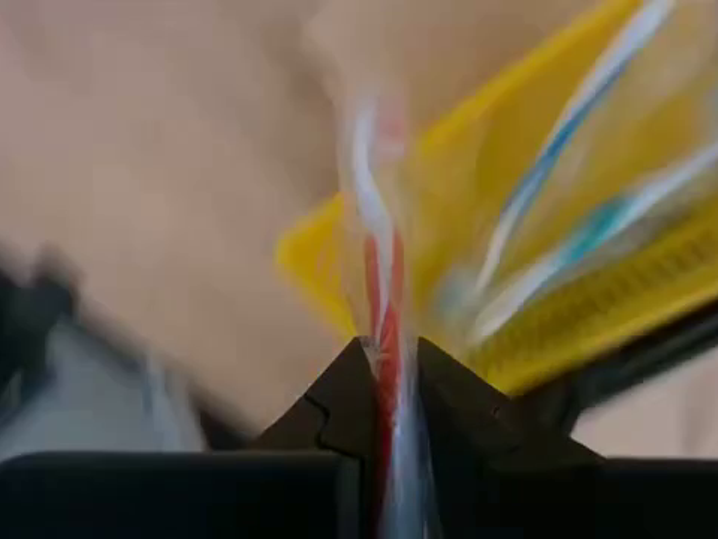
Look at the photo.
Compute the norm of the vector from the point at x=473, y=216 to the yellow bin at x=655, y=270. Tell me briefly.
7.1cm or so.
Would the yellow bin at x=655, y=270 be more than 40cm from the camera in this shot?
No
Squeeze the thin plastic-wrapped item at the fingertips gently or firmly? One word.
Gently
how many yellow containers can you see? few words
Just one
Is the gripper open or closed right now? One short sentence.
The gripper is closed, with its fingertips together on a thin wrapped item.
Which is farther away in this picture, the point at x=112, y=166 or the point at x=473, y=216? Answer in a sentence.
The point at x=112, y=166 is farther.
